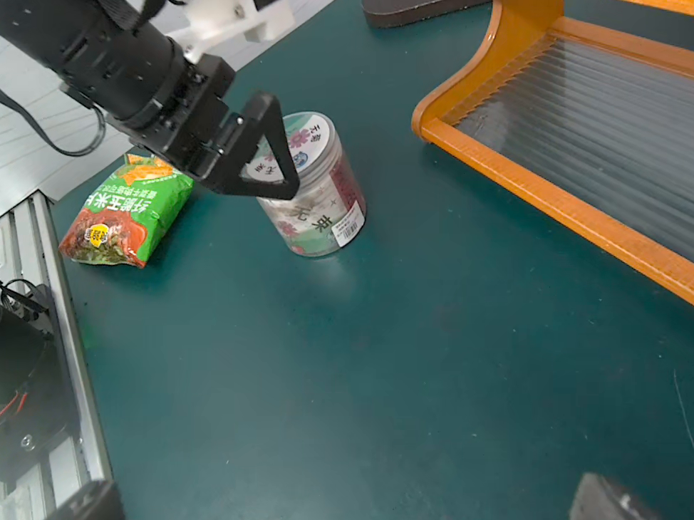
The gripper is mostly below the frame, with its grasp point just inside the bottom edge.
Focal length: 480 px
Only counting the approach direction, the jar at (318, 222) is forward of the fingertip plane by 11.8 inches.
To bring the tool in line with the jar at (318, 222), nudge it left.
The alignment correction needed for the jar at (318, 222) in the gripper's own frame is 0.9 inches to the left and 3.1 inches down.
